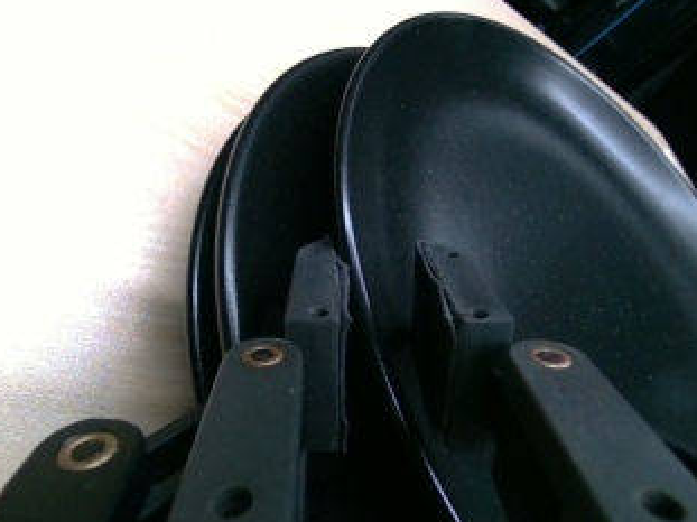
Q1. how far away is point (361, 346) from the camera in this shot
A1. The camera is 9 cm from point (361, 346).

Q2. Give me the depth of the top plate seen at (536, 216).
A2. Approximately 19 cm.

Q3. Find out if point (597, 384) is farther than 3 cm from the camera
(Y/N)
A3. Y

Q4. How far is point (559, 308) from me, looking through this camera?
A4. 18 cm.

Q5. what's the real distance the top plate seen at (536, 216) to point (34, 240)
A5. I'd say 17 cm.

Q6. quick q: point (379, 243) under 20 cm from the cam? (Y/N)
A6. Y

